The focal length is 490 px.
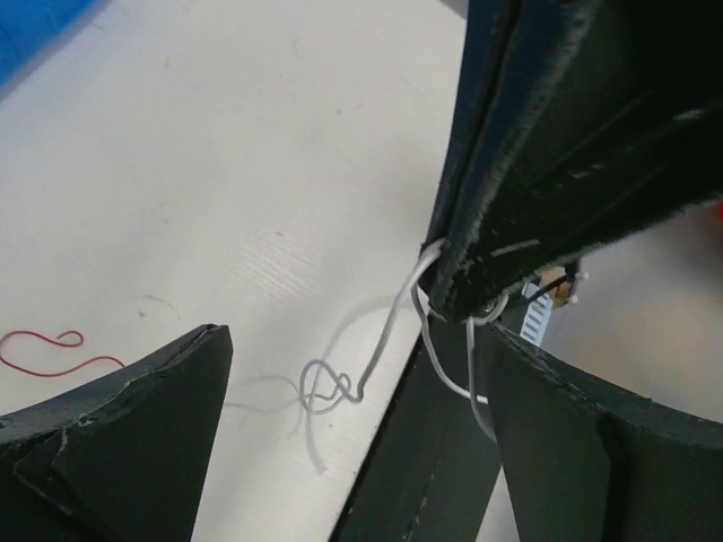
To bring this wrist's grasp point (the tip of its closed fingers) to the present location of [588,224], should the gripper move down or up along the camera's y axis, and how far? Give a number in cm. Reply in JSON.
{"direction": "up", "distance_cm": 3.2}

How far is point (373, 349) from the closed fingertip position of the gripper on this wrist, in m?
0.332

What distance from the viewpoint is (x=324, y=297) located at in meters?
0.473

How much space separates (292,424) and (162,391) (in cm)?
35.8

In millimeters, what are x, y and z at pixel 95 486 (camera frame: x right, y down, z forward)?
(-40, 32, 72)

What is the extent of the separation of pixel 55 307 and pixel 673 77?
1.429 ft

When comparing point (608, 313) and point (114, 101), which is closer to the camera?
point (114, 101)

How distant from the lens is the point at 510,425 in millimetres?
119

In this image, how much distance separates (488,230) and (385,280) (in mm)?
380

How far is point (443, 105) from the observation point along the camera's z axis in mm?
576

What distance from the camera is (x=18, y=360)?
14.86 inches

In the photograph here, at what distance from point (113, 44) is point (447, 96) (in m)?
0.359

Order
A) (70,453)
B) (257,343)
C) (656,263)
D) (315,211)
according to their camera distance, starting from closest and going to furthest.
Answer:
(70,453) → (257,343) → (315,211) → (656,263)

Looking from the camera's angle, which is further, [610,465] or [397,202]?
[397,202]

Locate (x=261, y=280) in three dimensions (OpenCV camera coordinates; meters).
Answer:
(-0.093, 0.009, 0.457)

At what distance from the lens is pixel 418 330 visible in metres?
0.495

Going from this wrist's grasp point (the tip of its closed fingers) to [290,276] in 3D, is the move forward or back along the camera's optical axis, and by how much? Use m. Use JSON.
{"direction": "forward", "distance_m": 0.317}

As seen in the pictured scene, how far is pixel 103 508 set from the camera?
2.95 inches

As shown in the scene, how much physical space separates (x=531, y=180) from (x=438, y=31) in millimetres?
563

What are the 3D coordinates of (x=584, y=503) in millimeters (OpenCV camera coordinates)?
(36, 38, 79)

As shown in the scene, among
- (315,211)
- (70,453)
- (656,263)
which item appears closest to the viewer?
(70,453)

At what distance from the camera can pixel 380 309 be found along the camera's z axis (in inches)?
19.21

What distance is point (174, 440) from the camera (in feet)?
0.336

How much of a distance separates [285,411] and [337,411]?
0.158ft

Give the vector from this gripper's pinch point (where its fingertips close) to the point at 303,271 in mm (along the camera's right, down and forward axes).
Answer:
(-54, -20, 322)

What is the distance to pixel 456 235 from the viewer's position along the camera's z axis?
120 mm

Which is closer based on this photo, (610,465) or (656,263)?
(610,465)
